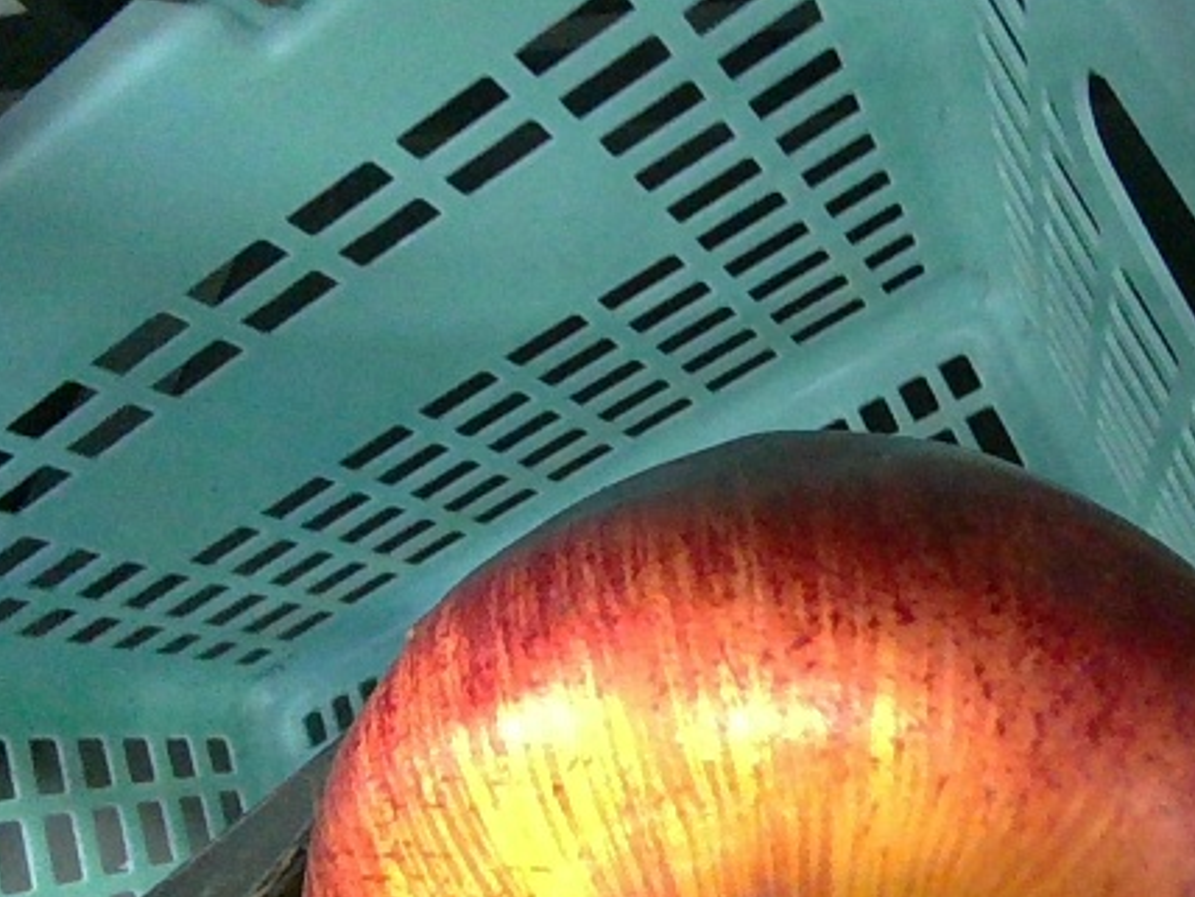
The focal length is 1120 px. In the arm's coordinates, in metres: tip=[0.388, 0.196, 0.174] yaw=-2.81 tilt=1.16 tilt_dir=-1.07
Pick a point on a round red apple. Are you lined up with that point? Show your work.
Round red apple: pixel (864, 870)
Spot straight below the gripper: (825, 766)
Gap right in the picture ≈ 0.011 m
Gap up in the picture ≈ -0.021 m
Picture right, in the arm's axes = (cos(yaw), sin(yaw)) = (cos(-2.81), sin(-2.81)) = (-0.946, -0.326)
Picture up, in the arm's axes = (-sin(yaw), cos(yaw)) = (0.326, -0.946)
Move = gap right × picture right + gap up × picture up = 0.011 × (-0.946, -0.326) + (-0.021) × (0.326, -0.946) = (-0.017, 0.016) m
New position = tip + move = (0.388, 0.196) + (-0.017, 0.016) = (0.371, 0.212) m
Distance to move = √((-0.017)² + 0.016²) = 0.023 m
Lined up (within 0.02 m)? 0.023 ≥ 0.02, so no
